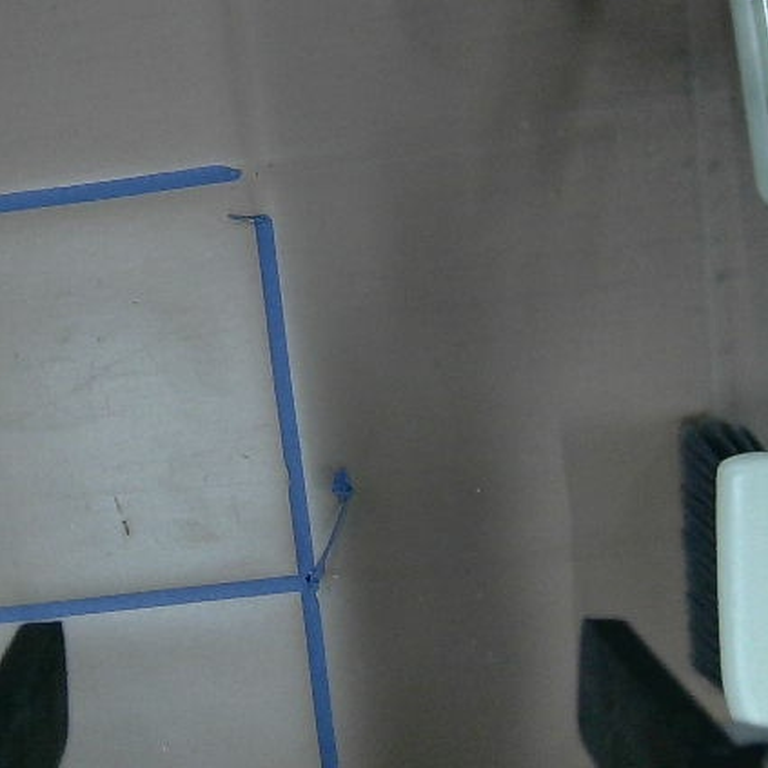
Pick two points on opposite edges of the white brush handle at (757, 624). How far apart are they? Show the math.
Actual span ≈ 14.3 cm
Endpoints: (757, 452), (757, 725)
Span in pixels = 725 - 452 = 273 px
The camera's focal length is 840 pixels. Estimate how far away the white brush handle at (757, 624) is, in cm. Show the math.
Depth = focal length × actual span / span in pixels = 840 × 14.3 / 273 = 44.0 cm
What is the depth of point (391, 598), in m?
0.488
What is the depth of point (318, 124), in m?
0.463
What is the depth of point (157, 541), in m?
0.492
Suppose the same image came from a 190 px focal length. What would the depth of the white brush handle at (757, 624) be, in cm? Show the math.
Depth = focal length × actual span / span in pixels = 190 × 14.3 / 273 = 10.0 cm
